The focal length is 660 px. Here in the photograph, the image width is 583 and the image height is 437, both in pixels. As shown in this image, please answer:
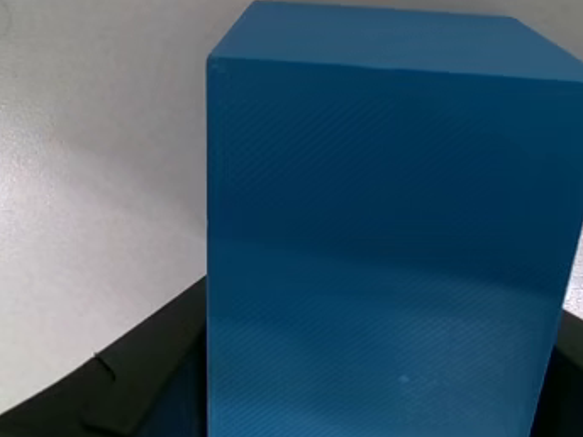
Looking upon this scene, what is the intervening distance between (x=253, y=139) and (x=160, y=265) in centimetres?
6.3

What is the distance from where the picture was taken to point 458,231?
6.9 centimetres

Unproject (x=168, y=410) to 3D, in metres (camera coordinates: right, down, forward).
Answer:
(-0.013, 0.020, 0.069)

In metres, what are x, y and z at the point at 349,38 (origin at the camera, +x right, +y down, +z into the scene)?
(0.007, -0.021, 0.075)

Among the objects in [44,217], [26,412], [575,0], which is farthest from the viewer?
[44,217]

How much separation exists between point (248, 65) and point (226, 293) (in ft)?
0.085

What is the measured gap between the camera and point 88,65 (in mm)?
107

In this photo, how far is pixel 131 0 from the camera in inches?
3.99

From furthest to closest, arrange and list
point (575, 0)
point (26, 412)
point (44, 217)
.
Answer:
1. point (44, 217)
2. point (575, 0)
3. point (26, 412)

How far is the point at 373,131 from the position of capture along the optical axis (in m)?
0.065

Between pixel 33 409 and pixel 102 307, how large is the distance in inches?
2.67

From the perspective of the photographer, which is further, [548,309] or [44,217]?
[44,217]

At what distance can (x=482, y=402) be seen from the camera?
7.8 centimetres

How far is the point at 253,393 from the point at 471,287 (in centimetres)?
2.9

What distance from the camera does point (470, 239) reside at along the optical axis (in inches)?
2.73

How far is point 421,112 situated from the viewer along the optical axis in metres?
0.064

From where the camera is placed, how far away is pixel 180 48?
104mm

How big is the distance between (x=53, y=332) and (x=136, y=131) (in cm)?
4.8

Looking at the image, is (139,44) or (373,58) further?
(139,44)

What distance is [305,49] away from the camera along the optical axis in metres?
0.068

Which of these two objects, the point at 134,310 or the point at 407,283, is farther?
the point at 134,310

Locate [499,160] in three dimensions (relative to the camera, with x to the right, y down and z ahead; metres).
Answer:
(0.021, -0.006, 0.065)
